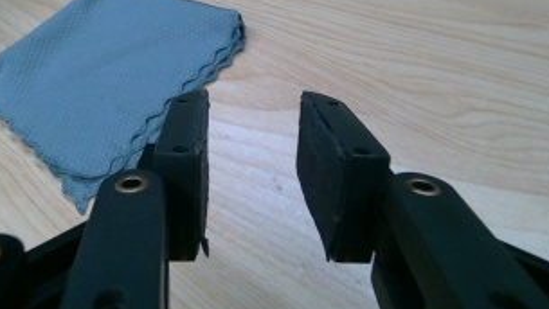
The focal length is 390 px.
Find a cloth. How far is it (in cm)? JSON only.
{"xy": [81, 85], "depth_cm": 22.6}
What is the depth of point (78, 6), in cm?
27.1
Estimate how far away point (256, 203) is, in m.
0.163
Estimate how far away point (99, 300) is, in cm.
4.8
